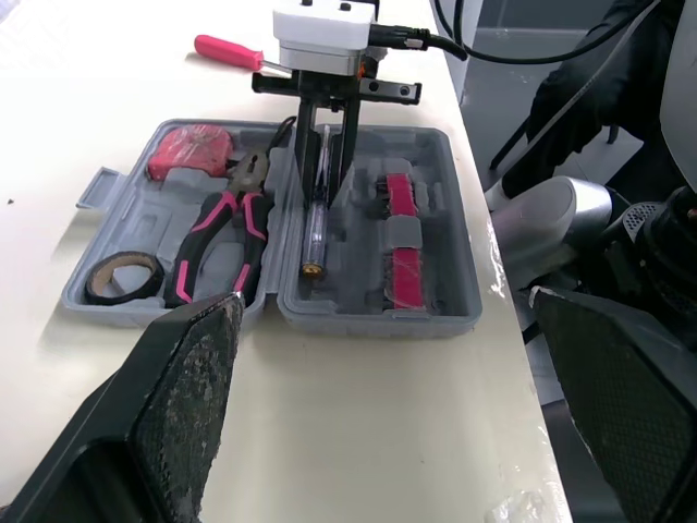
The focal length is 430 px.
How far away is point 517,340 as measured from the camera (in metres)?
0.258

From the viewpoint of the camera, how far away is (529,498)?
205 mm

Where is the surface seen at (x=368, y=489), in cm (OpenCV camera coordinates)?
(0.9, 11.0, 20.6)

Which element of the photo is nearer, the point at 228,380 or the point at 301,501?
the point at 228,380

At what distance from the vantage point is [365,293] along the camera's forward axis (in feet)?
0.857

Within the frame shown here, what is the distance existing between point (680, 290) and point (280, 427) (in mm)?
305

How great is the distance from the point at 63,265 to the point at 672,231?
1.448 feet

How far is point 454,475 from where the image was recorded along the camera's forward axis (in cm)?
21.1

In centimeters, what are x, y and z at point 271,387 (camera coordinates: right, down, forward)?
(-4.3, 6.9, 23.6)

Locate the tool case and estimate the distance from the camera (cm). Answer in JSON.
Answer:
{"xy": [451, 218], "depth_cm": 29.0}

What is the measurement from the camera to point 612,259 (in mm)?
368

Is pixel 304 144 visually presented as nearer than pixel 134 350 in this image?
No

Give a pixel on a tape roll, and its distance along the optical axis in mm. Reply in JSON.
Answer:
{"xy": [126, 276], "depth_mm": 266}

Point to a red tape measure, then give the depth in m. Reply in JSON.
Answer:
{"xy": [190, 150], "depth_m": 0.326}

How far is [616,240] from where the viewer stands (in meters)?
0.369

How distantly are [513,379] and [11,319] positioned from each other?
0.997ft

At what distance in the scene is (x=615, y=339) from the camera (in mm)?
72

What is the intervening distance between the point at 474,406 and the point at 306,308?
0.108m

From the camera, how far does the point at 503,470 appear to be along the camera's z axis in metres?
0.213

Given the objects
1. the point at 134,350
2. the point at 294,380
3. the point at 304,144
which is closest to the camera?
the point at 134,350
